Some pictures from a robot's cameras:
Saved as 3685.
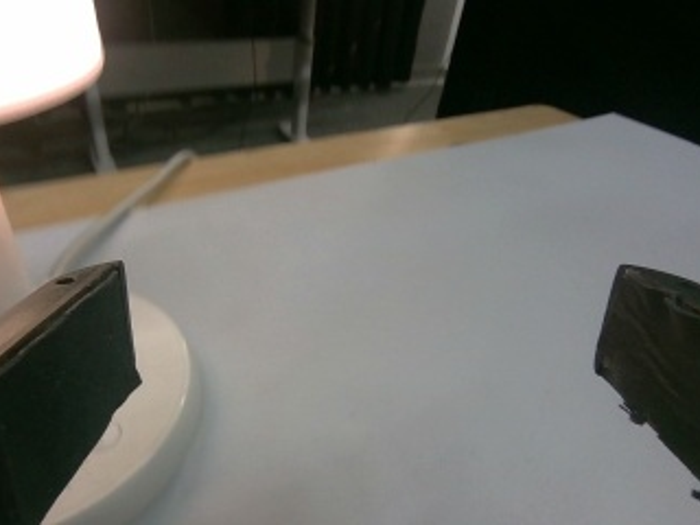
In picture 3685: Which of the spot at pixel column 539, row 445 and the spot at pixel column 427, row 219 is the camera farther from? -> I think the spot at pixel column 427, row 219.
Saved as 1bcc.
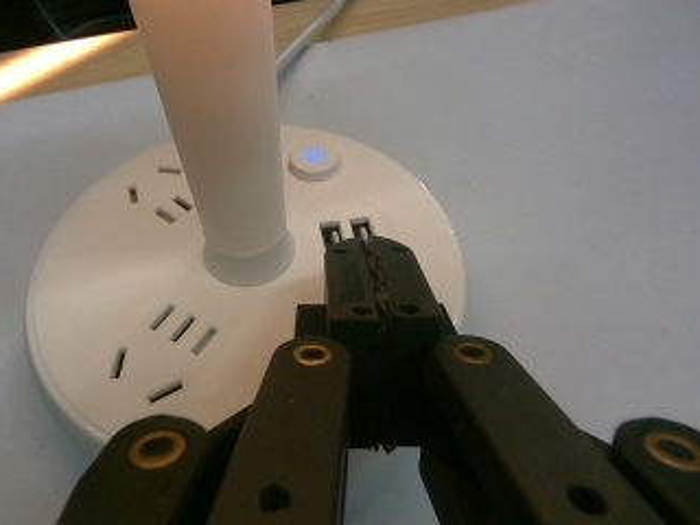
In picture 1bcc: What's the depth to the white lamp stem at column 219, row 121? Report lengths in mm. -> That's 84 mm.
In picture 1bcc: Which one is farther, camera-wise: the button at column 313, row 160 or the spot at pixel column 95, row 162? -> I'd go with the spot at pixel column 95, row 162.
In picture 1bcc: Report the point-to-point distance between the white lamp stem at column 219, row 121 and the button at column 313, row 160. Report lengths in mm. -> My estimate is 66 mm.
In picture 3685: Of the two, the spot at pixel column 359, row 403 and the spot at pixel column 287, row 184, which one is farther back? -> I'd go with the spot at pixel column 287, row 184.
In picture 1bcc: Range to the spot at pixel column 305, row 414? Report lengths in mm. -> The depth is 60 mm.
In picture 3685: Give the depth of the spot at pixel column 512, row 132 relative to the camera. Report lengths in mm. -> Roughly 566 mm.
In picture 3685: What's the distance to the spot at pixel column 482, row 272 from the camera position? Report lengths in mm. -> It's roughly 316 mm from the lens.
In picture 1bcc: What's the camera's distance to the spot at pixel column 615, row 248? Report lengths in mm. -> The camera is 175 mm from the spot at pixel column 615, row 248.
